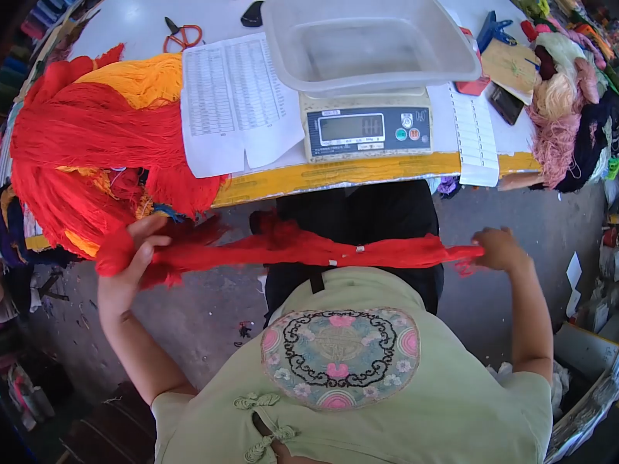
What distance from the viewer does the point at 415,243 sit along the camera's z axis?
1.514 ft

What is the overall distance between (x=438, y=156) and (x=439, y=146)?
0.018m

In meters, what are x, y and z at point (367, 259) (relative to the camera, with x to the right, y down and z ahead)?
(0.115, 0.055, 0.463)

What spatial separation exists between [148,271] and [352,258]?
425 millimetres

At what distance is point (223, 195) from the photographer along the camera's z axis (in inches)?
14.51

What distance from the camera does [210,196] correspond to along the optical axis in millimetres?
365

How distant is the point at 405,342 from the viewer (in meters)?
0.190

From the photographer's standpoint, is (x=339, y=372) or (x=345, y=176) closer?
(x=339, y=372)

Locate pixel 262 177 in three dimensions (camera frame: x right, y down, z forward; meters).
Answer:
(-0.074, -0.085, 0.365)

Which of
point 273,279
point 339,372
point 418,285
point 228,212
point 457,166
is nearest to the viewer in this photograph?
point 339,372

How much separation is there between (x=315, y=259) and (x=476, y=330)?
111.4 centimetres

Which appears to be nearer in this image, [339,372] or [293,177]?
[339,372]

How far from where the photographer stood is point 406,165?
14.01 inches

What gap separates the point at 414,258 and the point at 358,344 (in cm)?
31.4

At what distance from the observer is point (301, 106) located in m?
0.304

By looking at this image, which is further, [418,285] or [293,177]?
[418,285]

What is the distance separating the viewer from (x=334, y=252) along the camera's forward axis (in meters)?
0.467

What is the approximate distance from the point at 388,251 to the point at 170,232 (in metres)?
0.463

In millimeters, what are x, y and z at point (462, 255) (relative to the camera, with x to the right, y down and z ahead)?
(335, 54, 449)

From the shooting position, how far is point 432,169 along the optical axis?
353mm

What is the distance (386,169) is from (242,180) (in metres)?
0.230

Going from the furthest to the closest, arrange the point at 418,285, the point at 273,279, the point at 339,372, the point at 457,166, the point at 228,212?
the point at 228,212 > the point at 273,279 > the point at 418,285 > the point at 457,166 > the point at 339,372

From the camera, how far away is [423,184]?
51.1 centimetres
